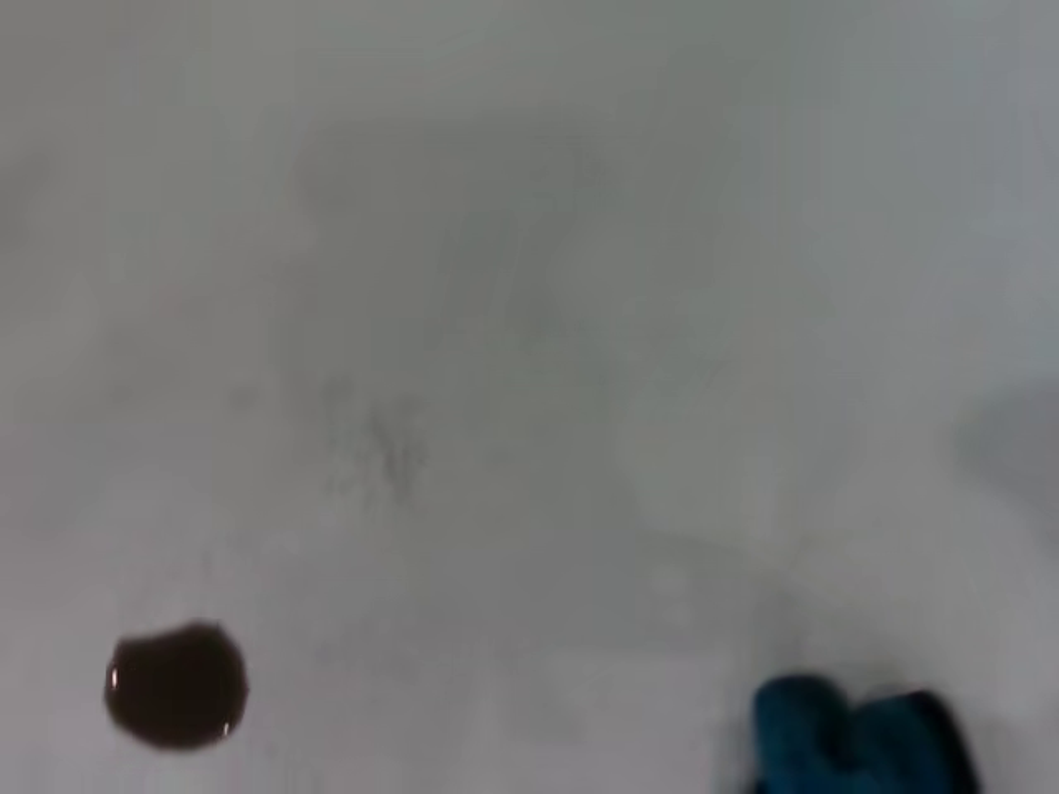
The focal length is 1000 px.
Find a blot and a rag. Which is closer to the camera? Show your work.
Blot: at (176, 685), depth ≈ 31.2 cm
Rag: at (857, 738), depth ≈ 26.7 cm
Compare the depths: 26.7 < 31.2
Answer: rag
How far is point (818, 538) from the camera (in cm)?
29.7
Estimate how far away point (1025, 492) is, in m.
0.292
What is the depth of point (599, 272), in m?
0.328
